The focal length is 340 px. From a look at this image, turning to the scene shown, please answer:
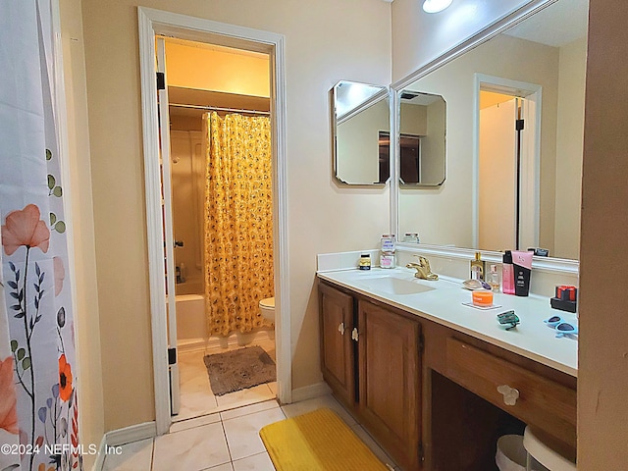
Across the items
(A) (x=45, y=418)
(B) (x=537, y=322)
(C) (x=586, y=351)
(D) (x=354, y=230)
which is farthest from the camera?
(D) (x=354, y=230)

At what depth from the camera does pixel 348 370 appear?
1.83 m

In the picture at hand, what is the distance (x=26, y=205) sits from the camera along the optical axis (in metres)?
0.63

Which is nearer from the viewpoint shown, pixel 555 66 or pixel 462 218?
pixel 555 66

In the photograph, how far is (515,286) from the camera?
1516mm

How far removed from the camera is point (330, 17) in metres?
2.12

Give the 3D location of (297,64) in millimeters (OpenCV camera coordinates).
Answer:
(-98, -1035, 2053)

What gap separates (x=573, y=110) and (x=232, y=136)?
247 cm

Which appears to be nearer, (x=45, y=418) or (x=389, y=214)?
(x=45, y=418)

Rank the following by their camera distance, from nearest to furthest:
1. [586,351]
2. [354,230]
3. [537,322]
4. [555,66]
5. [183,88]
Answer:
[586,351] < [537,322] < [555,66] < [354,230] < [183,88]

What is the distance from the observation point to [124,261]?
1.76 meters

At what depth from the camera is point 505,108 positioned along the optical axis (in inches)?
63.3

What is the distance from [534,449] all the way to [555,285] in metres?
0.70

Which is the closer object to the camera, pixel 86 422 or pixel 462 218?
pixel 86 422

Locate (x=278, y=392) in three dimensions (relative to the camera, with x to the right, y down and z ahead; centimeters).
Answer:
(-23, 101, 217)

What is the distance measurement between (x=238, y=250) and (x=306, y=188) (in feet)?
4.12

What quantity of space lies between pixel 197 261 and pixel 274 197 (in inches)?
84.4

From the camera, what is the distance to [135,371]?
1.81 metres

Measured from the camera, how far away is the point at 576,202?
133cm

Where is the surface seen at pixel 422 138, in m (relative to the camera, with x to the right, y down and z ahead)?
(0.69, -0.62, 2.17)

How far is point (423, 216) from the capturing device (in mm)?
2178

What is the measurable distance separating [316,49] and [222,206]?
60.4 inches

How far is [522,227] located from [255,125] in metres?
2.36
